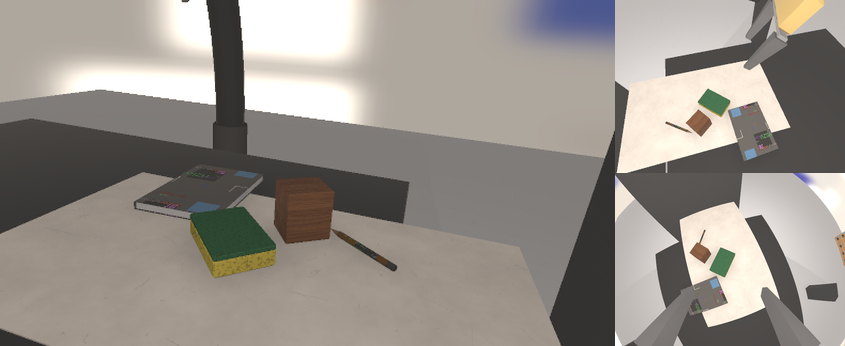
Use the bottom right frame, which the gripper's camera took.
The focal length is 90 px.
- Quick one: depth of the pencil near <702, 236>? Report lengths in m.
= 0.442
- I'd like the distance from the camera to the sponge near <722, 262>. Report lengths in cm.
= 38.9
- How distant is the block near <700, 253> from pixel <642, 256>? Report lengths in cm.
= 179.4
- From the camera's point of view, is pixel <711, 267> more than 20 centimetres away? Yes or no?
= Yes.
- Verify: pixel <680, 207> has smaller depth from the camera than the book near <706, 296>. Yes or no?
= No.
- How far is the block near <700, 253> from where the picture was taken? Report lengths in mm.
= 356
